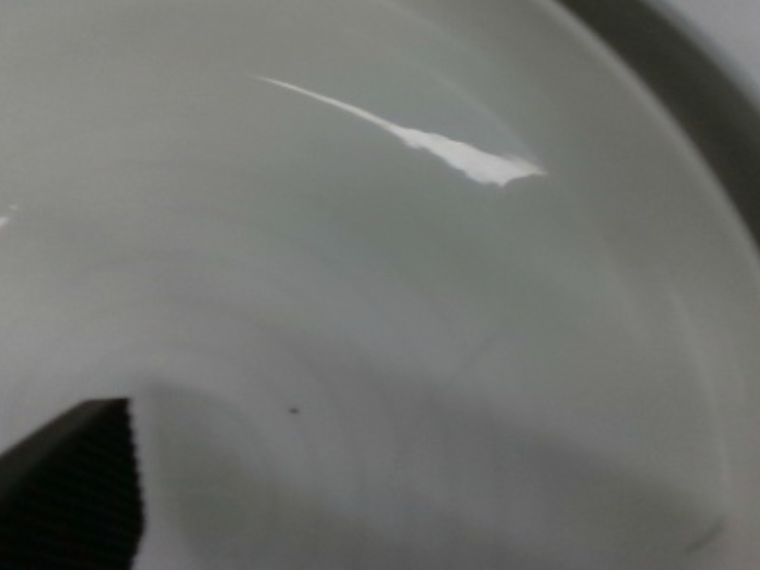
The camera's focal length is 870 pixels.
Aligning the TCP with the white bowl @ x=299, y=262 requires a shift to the left.
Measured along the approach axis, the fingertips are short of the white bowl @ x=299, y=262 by 2.3 cm.
